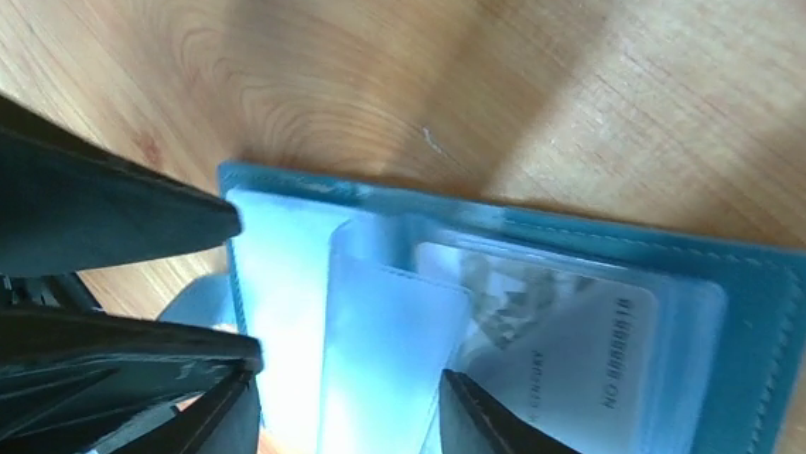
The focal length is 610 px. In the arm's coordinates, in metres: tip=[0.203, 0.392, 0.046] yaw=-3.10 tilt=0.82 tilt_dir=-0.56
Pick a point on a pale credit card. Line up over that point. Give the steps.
Pale credit card: at (553, 351)
Spot straight below the gripper: (369, 357)
Gap right in the picture ≈ 0.045 m
Gap up in the picture ≈ 0.013 m
Picture right, in the arm's axes = (cos(yaw), sin(yaw)) = (cos(-3.10), sin(-3.10)) = (-0.999, -0.042)
Picture up, in the arm's axes = (-sin(yaw), cos(yaw)) = (0.042, -0.999)
Move = gap right * picture right + gap up * picture up = 0.045 * (-0.999, -0.042) + 0.013 * (0.042, -0.999) = (-0.044, -0.015) m
Goal = tip + move = (0.203, 0.392) + (-0.044, -0.015) = (0.159, 0.377) m
Length of the move = sqrt((-0.044)^2 + (-0.015)^2) = 0.046 m
Already lined up (within 0.02 m)? 0.046 >= 0.02, so no
